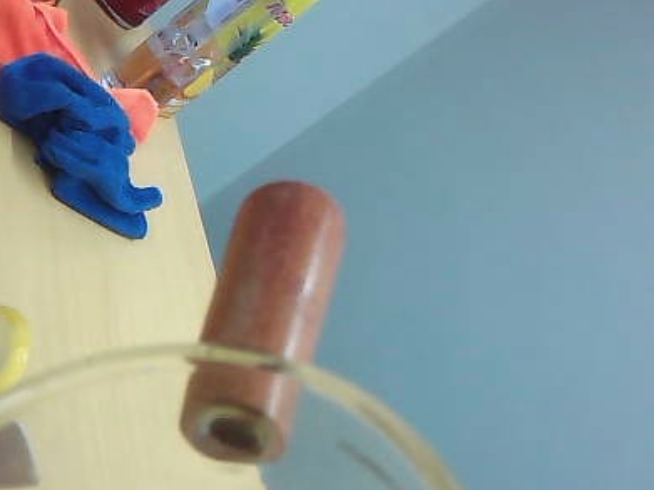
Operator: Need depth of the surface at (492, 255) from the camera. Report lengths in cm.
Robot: Close to 193.6 centimeters.
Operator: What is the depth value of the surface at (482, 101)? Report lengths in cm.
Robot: It's roughly 218.8 centimeters from the lens.
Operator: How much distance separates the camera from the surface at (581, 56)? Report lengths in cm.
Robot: Its depth is about 208.9 centimeters.
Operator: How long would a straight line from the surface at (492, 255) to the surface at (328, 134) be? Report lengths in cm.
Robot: Around 75.8 centimeters.
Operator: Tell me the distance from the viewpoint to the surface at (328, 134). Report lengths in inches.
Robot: I'd say 96.5 inches.
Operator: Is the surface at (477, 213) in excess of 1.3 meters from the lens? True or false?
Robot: true
